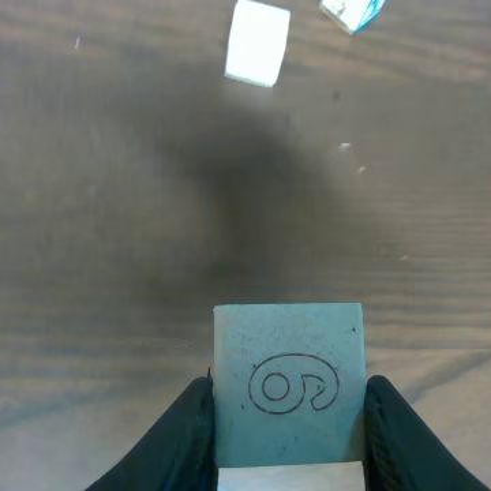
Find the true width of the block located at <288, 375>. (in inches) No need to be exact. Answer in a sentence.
For the block located at <288, 375>, the width is 1 inch.

